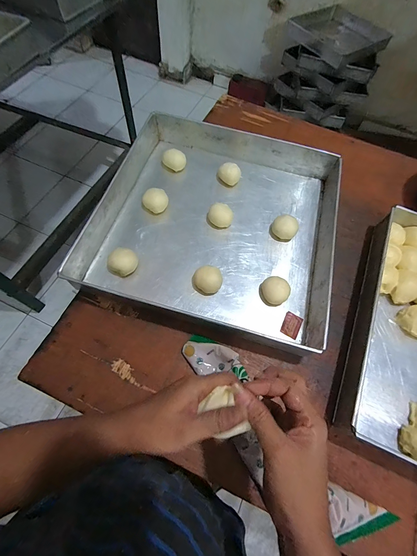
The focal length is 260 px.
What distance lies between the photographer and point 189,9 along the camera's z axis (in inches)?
78.89

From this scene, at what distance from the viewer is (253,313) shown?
18.05 inches

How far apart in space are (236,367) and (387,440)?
9.59 inches

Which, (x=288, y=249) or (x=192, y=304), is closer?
(x=192, y=304)

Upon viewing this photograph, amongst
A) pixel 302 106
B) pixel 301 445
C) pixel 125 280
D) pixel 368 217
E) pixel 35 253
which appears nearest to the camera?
pixel 301 445

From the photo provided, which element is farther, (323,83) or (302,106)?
(302,106)

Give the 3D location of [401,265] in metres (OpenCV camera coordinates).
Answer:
(0.355, -0.023, 0.489)

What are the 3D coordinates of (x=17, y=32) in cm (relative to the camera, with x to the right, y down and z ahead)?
(-48.2, -62.0, 66.8)

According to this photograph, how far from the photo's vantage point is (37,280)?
53.60 inches

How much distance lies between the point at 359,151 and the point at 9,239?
6.556 feet

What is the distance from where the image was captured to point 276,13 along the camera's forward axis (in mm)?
1917

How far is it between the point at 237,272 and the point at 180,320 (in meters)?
0.14

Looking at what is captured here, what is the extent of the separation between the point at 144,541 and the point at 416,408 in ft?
1.33

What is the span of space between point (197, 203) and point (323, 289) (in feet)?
0.97

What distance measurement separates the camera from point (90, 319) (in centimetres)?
43.6

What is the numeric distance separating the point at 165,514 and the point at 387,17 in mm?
2772

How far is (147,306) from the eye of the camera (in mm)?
443

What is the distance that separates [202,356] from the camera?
1.330 ft

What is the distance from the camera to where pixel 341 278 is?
0.50 m

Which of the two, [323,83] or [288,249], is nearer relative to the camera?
[288,249]

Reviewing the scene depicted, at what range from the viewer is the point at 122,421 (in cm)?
23.9

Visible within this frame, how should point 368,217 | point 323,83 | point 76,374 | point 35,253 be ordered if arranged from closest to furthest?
1. point 76,374
2. point 368,217
3. point 35,253
4. point 323,83

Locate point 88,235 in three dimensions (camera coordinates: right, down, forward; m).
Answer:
(-0.202, -0.071, 0.447)
